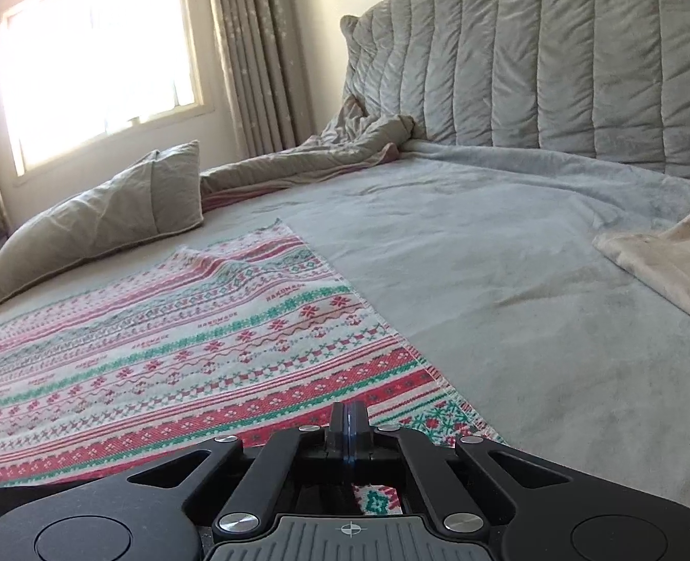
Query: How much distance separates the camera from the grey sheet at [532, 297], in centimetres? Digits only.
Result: 27.9
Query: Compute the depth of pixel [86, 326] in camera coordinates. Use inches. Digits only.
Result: 15.3
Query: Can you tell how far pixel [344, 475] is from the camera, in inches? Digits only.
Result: 3.3
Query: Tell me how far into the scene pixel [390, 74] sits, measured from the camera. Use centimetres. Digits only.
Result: 112.5
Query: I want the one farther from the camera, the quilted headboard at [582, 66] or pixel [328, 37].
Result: pixel [328, 37]
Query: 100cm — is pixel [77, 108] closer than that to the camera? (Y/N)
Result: N.
